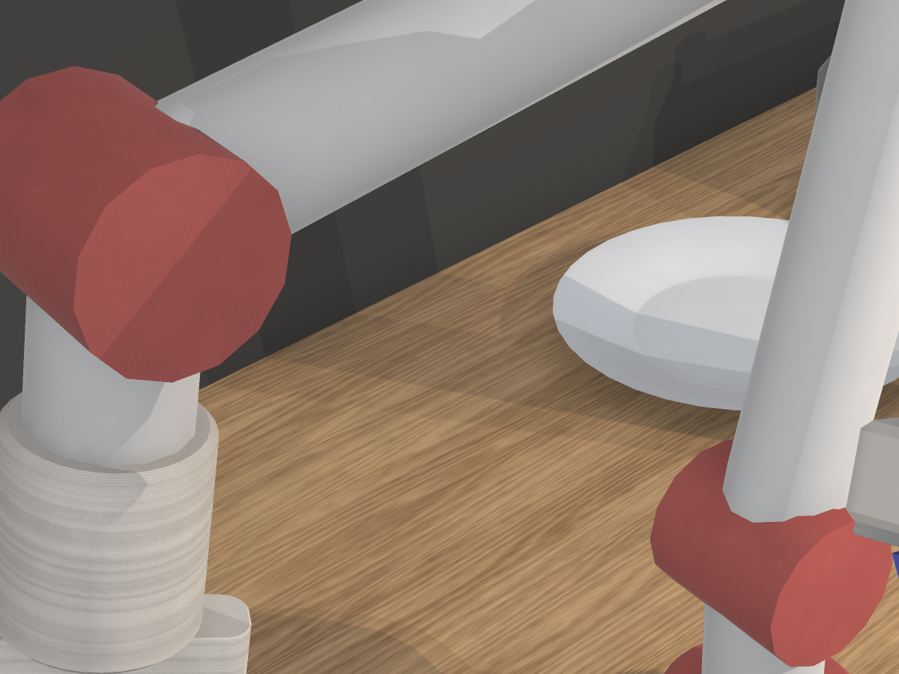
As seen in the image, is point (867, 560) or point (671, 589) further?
point (671, 589)

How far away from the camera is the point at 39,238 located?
599 millimetres

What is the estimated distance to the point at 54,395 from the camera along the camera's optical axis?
0.633 m

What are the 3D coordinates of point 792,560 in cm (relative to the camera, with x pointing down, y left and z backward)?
(9.3, -14.3, -87.0)

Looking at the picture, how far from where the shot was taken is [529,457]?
119.4 cm

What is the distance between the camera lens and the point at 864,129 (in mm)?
820

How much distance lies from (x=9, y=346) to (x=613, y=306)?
385 mm

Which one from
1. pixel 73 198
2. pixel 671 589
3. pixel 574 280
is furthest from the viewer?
pixel 574 280

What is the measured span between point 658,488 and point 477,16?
54.8 cm

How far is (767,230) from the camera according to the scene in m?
1.378

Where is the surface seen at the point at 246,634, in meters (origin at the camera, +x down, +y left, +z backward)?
(0.100, 0.068, -0.701)

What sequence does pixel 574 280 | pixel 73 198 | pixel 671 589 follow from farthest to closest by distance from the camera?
pixel 574 280 > pixel 671 589 > pixel 73 198

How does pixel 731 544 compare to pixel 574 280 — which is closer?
pixel 731 544

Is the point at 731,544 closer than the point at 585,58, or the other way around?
the point at 585,58

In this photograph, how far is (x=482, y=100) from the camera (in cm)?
66.6

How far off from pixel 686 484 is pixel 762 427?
54 millimetres

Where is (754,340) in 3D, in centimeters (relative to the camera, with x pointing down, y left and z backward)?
(0.2, -18.8, -128.7)

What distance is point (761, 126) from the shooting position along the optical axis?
155.2 centimetres

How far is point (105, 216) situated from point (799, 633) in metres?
0.427

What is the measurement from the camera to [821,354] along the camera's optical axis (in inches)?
33.67

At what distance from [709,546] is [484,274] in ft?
1.642

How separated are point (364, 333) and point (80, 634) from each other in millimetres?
666

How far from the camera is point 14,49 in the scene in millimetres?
1080
